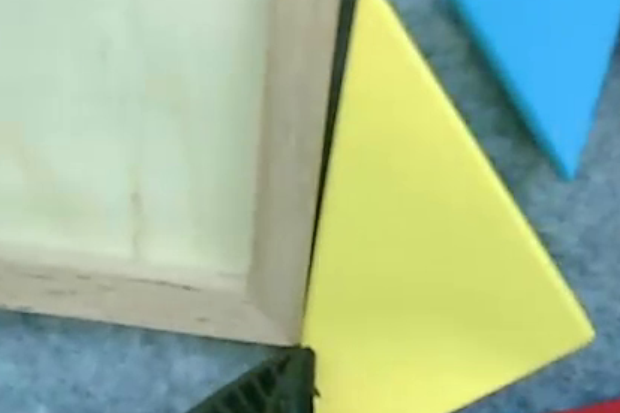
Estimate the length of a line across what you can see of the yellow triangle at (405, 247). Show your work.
True span ≈ 3.8 cm
Opposite edges: (318, 235), (556, 269)
Span in the image = √((556 - 318)² + (269 - 235)²) = 240 px
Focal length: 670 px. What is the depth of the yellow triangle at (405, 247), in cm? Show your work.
Depth = focal length × true span / span in the image = 670 × 3.8 / 240 = 10.6 cm
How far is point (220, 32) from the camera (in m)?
0.101
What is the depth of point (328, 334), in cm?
11.6
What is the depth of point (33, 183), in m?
0.111
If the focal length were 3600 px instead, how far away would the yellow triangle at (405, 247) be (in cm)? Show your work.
Depth = focal length × true span / span in the image = 3600 × 3.8 / 240 = 57.0 cm
